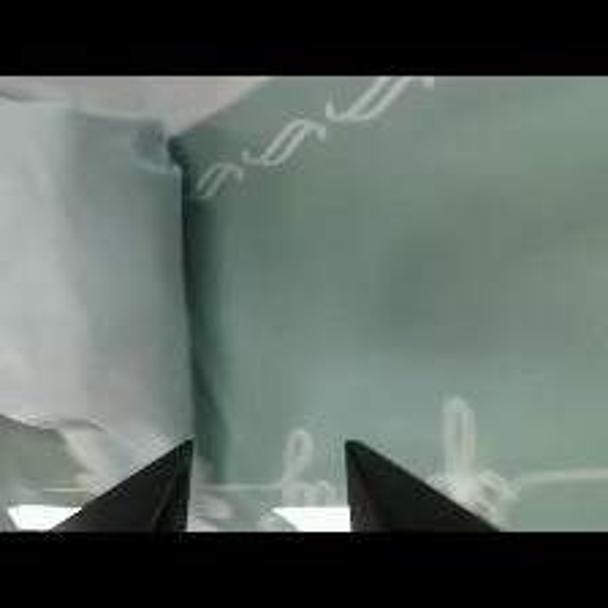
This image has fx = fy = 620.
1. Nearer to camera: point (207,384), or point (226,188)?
point (226,188)
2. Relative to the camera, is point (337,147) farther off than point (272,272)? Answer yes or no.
No.
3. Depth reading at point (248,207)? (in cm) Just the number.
20.8
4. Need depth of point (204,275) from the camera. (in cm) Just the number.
23.2
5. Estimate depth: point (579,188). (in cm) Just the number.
14.7
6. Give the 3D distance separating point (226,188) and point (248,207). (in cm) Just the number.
1.1
